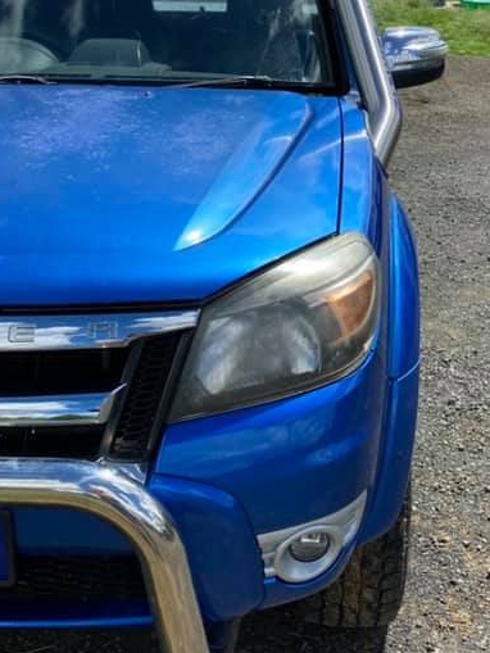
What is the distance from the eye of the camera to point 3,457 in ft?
5.86

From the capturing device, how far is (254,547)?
1.85 meters

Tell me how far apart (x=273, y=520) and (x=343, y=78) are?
5.20 ft

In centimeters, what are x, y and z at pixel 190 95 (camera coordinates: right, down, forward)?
(-16, -66, 278)

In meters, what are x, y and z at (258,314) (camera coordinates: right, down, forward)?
(0.03, -0.02, 1.81)

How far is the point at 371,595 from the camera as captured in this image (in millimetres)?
2427

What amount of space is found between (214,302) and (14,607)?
0.69 meters

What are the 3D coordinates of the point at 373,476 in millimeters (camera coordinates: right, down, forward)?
(259, 298, 1987)

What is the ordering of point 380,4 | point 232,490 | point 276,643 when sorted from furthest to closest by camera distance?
point 380,4, point 276,643, point 232,490

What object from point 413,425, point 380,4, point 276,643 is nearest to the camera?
point 413,425

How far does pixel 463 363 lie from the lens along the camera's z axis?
4.19 metres

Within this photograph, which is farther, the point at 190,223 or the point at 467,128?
the point at 467,128

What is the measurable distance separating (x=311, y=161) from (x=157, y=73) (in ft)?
2.87

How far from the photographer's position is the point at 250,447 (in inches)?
70.4

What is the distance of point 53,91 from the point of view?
2824mm

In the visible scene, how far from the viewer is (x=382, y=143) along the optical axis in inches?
101

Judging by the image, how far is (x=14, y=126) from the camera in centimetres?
251

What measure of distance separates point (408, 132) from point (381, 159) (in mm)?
6835

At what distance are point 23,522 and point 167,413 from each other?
32 centimetres

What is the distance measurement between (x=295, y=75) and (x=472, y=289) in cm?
243

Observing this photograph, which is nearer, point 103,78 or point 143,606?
point 143,606

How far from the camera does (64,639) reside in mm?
2631
